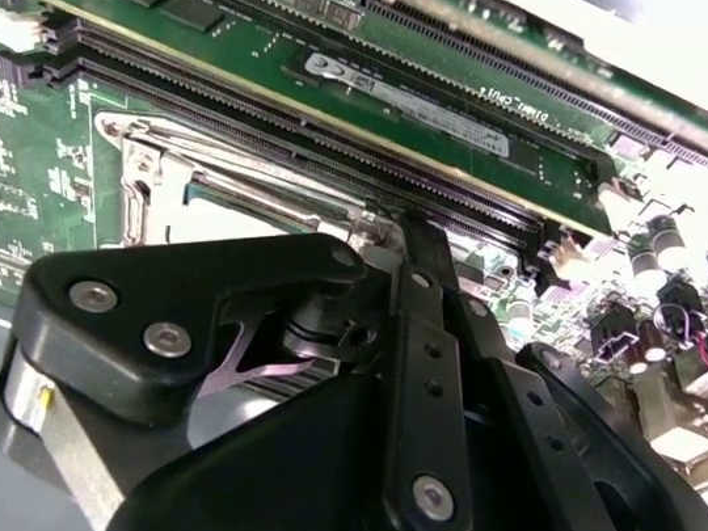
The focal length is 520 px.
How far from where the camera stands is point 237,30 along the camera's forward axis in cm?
11.3

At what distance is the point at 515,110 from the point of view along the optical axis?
0.128 metres

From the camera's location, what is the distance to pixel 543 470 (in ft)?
0.247

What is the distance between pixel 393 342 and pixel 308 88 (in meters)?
0.054

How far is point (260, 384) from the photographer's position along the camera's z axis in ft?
0.811

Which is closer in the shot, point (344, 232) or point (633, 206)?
point (633, 206)

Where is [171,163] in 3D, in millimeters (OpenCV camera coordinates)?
(-53, -30, 153)

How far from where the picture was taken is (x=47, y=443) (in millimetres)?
78

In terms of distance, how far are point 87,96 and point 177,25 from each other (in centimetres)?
6.2

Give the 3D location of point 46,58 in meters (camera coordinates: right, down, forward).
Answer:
(-0.077, -0.052, 0.133)

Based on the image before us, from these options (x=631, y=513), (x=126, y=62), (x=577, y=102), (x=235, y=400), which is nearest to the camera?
(x=631, y=513)

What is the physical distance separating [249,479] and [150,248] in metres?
0.045

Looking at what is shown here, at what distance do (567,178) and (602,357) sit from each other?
0.247 ft

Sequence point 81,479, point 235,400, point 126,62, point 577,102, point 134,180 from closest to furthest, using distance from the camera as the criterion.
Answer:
point 81,479, point 577,102, point 126,62, point 134,180, point 235,400

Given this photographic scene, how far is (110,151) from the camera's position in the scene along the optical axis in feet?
0.537

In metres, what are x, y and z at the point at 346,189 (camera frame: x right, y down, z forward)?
(-0.002, -0.022, 0.152)

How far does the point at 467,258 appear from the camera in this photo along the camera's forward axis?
6.43 inches

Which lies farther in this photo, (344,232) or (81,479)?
(344,232)

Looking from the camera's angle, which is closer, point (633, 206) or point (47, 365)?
point (47, 365)

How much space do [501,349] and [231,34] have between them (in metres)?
0.089

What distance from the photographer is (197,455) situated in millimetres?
65

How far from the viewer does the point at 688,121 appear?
0.110 metres

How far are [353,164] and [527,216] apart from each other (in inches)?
1.99
